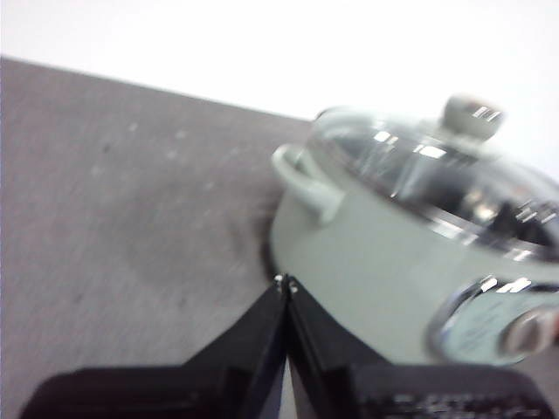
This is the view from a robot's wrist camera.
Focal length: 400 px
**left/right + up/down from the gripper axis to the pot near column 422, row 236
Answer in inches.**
Shift 3.3in right and 1.1in down.

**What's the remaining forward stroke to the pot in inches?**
4.2in ahead.

